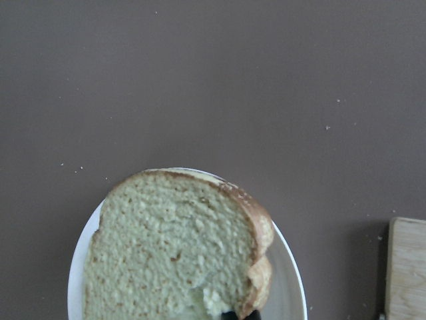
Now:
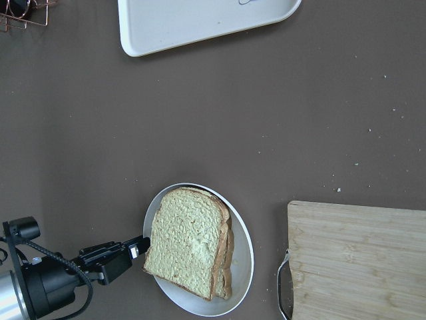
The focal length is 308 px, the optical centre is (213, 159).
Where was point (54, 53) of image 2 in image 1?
out of view
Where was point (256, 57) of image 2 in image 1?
out of view
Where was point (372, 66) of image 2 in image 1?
out of view
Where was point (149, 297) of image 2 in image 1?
out of view
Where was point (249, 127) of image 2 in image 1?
[314, 85]
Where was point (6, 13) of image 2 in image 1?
out of view
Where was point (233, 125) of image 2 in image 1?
[281, 82]
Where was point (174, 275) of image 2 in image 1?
out of view
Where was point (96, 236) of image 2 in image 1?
out of view
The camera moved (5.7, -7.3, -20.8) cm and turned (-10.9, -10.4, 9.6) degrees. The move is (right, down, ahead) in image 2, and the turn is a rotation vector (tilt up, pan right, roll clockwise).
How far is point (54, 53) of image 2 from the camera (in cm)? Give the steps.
Match in image 1: out of view, so can't triangulate
Depth ≈ 64.0 cm
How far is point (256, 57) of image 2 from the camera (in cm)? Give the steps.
Match in image 1: out of view, so can't triangulate
Depth ≈ 40.3 cm
